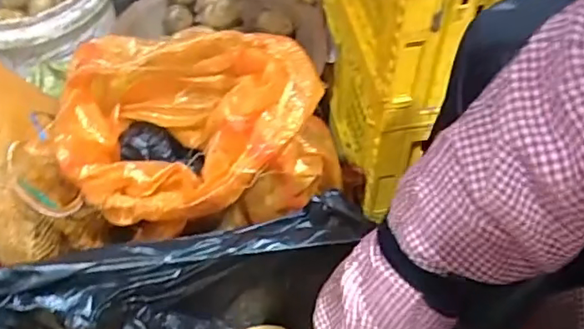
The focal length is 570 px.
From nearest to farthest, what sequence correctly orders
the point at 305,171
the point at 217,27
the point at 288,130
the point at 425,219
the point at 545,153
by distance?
the point at 545,153 → the point at 425,219 → the point at 288,130 → the point at 305,171 → the point at 217,27

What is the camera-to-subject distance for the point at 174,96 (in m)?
0.666

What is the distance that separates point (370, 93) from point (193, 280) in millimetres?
342

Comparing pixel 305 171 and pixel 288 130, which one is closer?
pixel 288 130

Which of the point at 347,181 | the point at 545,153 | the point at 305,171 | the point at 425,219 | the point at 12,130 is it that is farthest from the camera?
the point at 347,181

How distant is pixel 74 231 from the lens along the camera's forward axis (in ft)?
2.162

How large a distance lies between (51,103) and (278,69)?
39.0cm

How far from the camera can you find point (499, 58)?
508 millimetres

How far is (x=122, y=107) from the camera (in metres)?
0.656

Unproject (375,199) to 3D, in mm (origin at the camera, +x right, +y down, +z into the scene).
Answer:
(114, 49, 809)

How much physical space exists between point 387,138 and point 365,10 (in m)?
0.165

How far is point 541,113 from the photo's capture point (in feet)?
0.949

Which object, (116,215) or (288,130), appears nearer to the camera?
(288,130)

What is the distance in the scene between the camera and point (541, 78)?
291 millimetres

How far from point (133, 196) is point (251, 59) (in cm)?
18.1

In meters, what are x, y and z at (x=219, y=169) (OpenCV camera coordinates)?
(-0.067, 0.005, 0.522)

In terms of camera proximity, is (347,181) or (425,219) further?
(347,181)

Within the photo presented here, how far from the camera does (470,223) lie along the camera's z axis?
1.108 feet

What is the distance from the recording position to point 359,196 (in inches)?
33.51

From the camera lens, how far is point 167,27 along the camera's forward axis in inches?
42.14

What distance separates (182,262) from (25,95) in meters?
0.388

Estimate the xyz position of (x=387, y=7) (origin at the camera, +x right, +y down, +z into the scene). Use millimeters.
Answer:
(101, -168, 646)

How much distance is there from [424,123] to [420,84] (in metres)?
0.067
